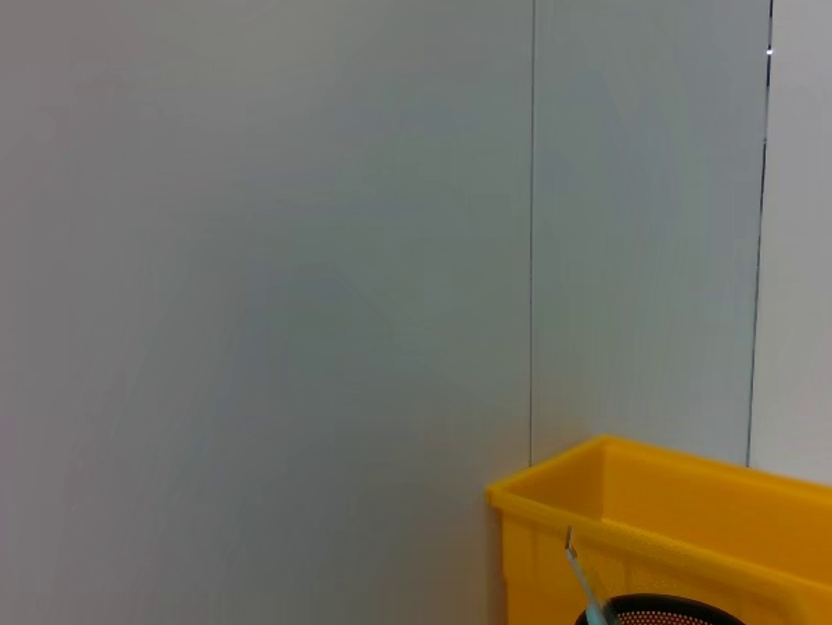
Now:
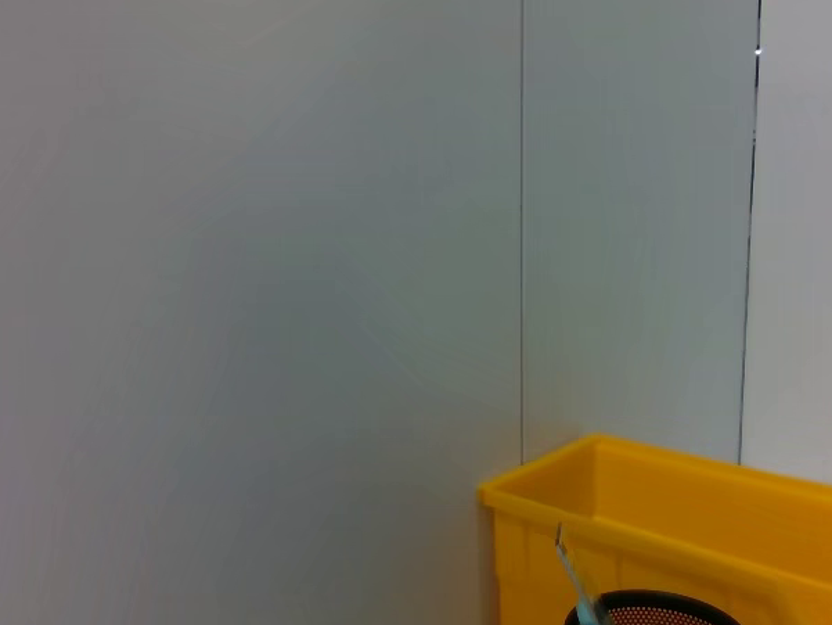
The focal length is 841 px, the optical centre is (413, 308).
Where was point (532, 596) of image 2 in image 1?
[540, 599]
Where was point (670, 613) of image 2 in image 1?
[680, 617]
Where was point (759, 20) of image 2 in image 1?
[771, 19]
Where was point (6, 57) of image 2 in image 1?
[15, 54]
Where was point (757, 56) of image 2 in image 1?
[769, 56]
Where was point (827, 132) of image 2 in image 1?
out of view
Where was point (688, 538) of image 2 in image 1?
[697, 541]
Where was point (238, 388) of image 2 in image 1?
[247, 388]
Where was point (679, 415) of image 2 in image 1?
[687, 416]
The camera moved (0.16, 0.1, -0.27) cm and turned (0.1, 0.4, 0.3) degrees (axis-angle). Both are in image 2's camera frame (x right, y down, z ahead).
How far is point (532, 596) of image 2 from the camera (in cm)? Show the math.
Match in image 1: (540, 599)
Lens distortion: small
Corrected for the turn = (540, 599) rotated by (-0.1, -0.4, -0.3) degrees = (536, 600)
Disparity in x = 536 − 532 = 4 px, too small to triangulate
Depth by eye ≈ 51.6 cm
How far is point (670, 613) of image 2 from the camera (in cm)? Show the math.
Match in image 1: (680, 617)
Lens distortion: small
Corrected for the turn = (680, 617) rotated by (-0.1, -0.4, -0.3) degrees = (675, 617)
Disparity in x = 675 − 670 = 5 px, too small to triangulate
Depth by eye ≈ 41.9 cm
